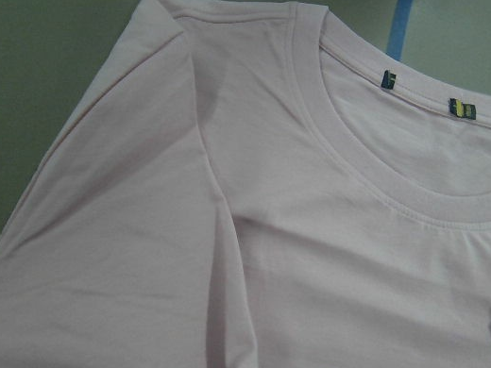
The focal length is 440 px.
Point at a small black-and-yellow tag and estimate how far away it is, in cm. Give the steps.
Pixel: (463, 110)
Edge pixels: (449, 105), (475, 114)
Size in pixels = √((475 − 449)² + (114 − 105)²) = 28 px
True size ≈ 1.8 cm
Depth = focal length × true size ÷ size in pixels = 440 × 1.8 ÷ 28 = 28.3 cm
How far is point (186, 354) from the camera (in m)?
0.202
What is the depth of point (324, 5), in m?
0.273
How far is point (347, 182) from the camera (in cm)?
24.4
